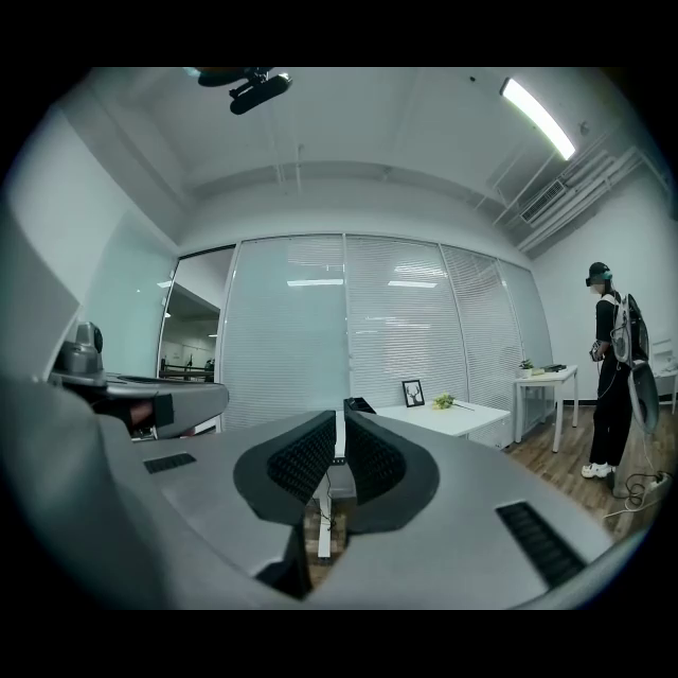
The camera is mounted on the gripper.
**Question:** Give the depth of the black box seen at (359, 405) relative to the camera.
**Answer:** 0.90 meters

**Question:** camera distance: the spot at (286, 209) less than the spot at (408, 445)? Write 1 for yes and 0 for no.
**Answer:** 0

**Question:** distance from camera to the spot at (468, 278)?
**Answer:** 1.46 meters

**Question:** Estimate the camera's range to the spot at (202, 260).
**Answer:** 1.50 meters

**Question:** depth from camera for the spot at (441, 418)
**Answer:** 0.75 meters

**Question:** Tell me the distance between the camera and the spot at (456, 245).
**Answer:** 1.53 meters

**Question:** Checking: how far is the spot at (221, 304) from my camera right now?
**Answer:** 1.25 meters

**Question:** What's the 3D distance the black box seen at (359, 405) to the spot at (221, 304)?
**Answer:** 1.43 meters

